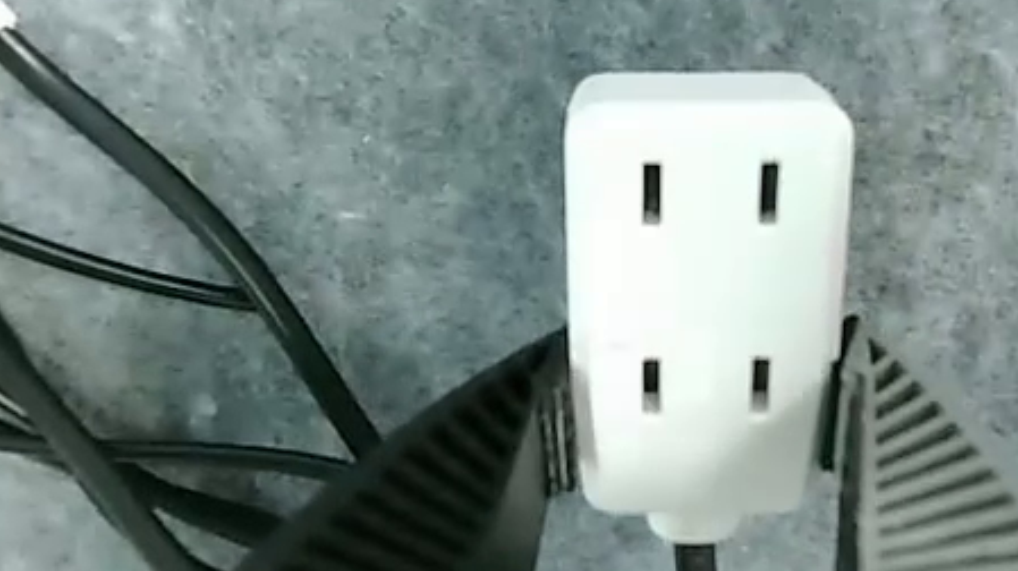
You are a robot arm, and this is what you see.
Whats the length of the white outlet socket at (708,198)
59 mm

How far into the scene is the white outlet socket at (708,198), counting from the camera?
115 mm

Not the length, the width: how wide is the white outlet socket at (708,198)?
32 mm

